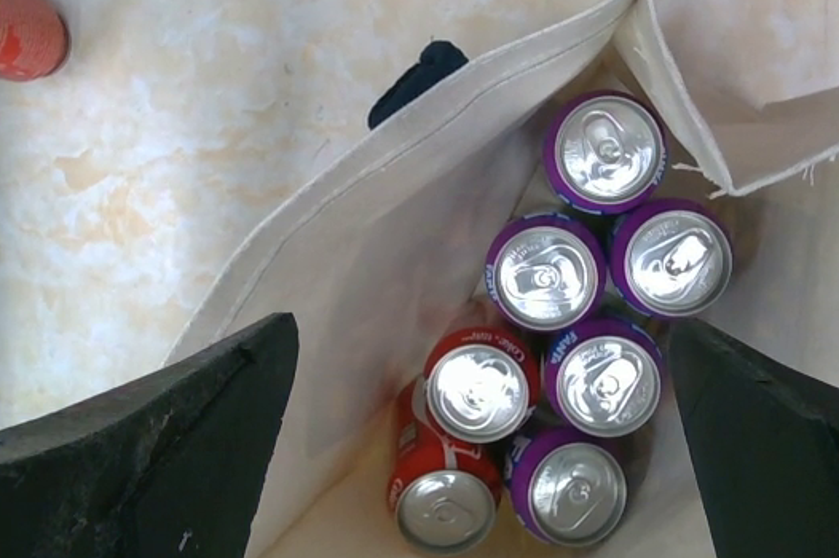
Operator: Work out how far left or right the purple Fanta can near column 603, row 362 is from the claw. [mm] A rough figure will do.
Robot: Measured left/right from the fingertips, the purple Fanta can near column 603, row 362 sits 58 mm to the right.
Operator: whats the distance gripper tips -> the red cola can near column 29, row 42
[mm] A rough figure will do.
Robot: Measured from the fingertips, the red cola can near column 29, row 42 is 431 mm away.
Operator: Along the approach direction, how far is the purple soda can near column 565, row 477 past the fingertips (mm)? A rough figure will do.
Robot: In the pointing direction, the distance still to close between the jaws and the purple soda can near column 565, row 477 is 36 mm.
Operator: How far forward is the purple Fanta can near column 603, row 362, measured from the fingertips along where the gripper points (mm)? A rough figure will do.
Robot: The along-axis distance from the fingertips to the purple Fanta can near column 603, row 362 works out to 80 mm.
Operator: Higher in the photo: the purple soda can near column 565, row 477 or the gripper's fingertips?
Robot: The gripper's fingertips are higher in the photo.
